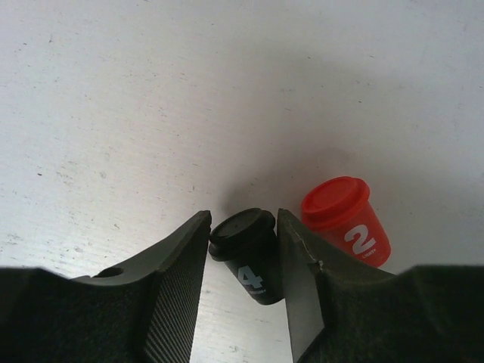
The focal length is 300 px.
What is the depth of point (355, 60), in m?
0.16
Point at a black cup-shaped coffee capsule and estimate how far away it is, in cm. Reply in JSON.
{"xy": [244, 240], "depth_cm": 13.6}
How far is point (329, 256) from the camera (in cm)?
8.7
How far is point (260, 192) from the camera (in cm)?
16.7
